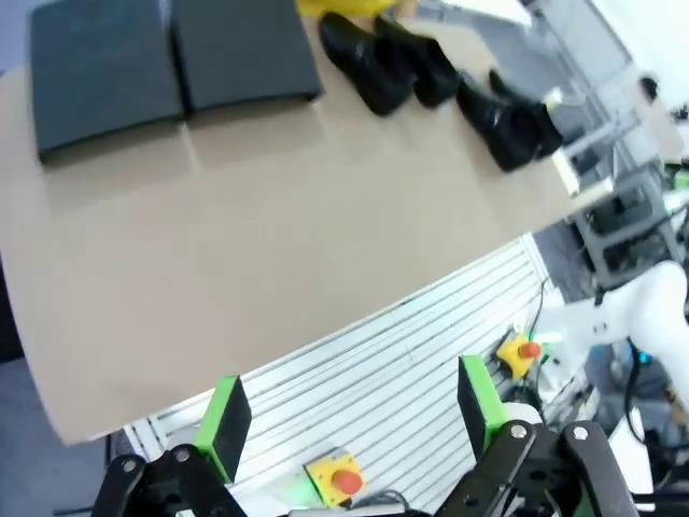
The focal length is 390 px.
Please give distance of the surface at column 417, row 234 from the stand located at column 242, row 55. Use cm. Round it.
41 cm
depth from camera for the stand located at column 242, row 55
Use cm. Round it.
52 cm
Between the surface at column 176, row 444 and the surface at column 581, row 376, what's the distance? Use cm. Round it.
107 cm
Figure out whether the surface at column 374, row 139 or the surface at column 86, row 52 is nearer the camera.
the surface at column 86, row 52
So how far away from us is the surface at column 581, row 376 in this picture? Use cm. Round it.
99 cm
